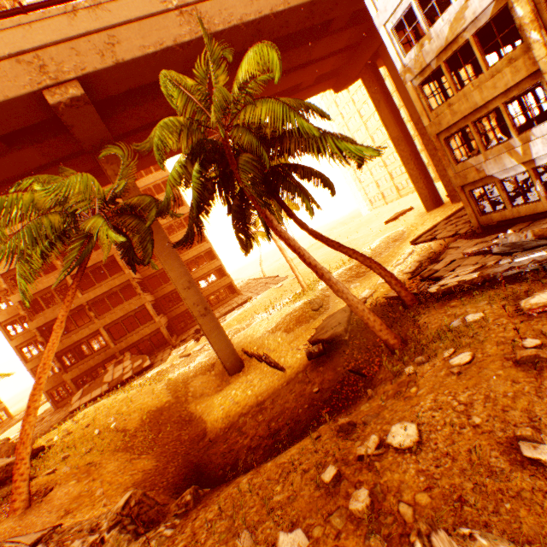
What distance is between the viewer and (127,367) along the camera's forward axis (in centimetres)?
2580

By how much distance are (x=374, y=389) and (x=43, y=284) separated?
106 ft

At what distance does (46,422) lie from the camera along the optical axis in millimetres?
26578

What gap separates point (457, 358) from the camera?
5863mm

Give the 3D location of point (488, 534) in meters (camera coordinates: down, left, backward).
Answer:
(2.75, -2.27, -2.88)

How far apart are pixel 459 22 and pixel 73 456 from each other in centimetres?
2392

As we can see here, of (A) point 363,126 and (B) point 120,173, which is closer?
(B) point 120,173

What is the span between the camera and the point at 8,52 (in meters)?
12.1

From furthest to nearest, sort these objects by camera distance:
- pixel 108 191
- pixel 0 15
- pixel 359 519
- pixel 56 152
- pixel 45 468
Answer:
1. pixel 56 152
2. pixel 0 15
3. pixel 45 468
4. pixel 108 191
5. pixel 359 519

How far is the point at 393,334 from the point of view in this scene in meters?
8.37

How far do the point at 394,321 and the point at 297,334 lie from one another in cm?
855

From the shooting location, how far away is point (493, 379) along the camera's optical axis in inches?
189

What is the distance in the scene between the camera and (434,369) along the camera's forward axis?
6102 mm

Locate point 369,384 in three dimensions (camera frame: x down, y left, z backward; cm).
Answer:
(335, -291, -829)

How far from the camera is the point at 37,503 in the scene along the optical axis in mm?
8820

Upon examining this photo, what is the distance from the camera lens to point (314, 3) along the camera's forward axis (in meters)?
16.7

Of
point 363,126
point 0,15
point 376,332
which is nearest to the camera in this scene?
point 376,332

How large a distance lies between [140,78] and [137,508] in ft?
61.9

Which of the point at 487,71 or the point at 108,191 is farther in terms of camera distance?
the point at 487,71

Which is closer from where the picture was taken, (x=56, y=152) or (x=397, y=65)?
(x=397, y=65)

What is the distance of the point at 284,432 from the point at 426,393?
5.66 metres

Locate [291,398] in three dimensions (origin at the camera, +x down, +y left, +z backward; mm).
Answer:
(5233, -732, -11430)

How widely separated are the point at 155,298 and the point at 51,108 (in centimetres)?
2329
